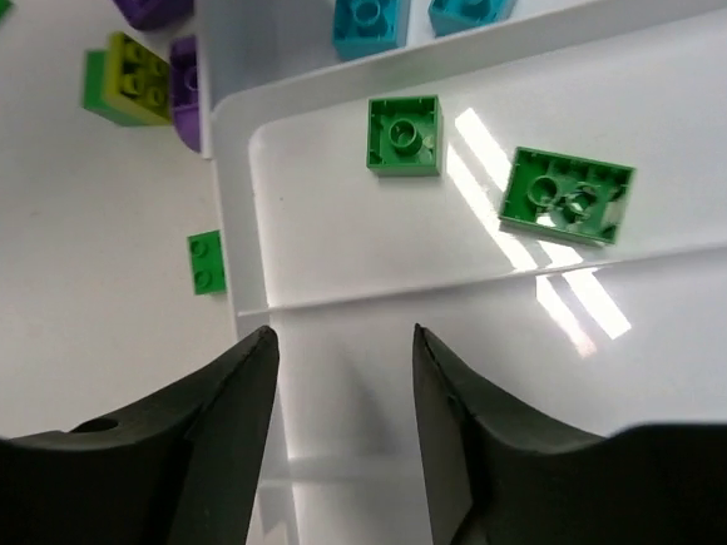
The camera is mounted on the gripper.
Can you tell if the spot at <391, 99> is more than 48 cm away from the camera? Return a boolean.

false

Estimate the distance from the camera to the spot at <386, 0>. In cm, please.

Around 23.9 cm.

Let me know the depth of the spot at <161, 232>. In cm, please.

Maybe 28.5 cm.

I'm wondering how far the spot at <410, 520> is from the spot at <290, 168>. In cm, please.

Looks like 18.9 cm.

Range to the spot at <410, 520>, in cm?

The depth is 23.7 cm.

Range to the spot at <296, 431>, in cm?

Its depth is about 25.4 cm.

Quick one: depth of the spot at <270, 322>, in cm?

The depth is 26.0 cm.

